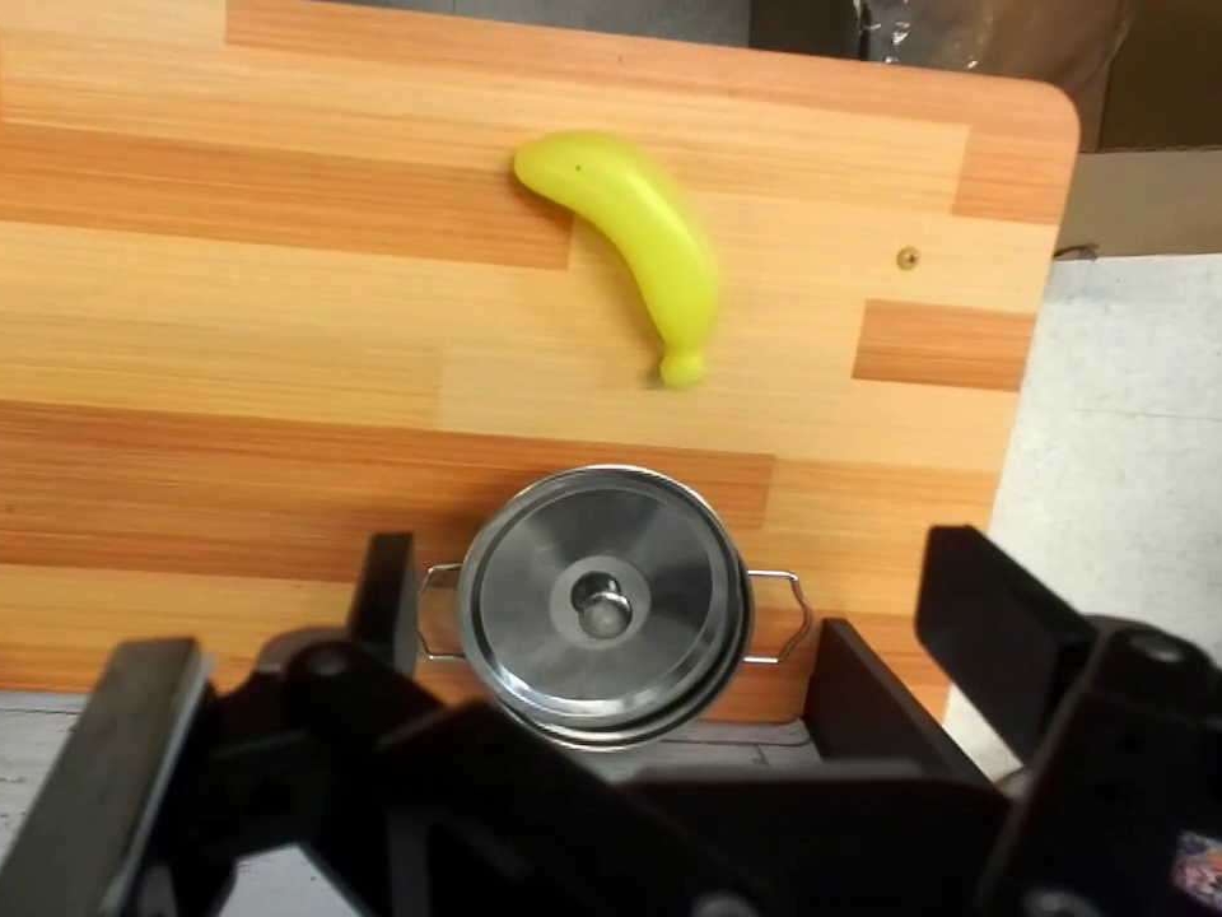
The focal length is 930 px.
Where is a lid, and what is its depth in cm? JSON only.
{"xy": [601, 587], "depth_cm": 34.2}
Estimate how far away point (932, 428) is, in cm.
35.0
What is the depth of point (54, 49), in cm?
30.5
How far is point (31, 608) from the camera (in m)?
0.344
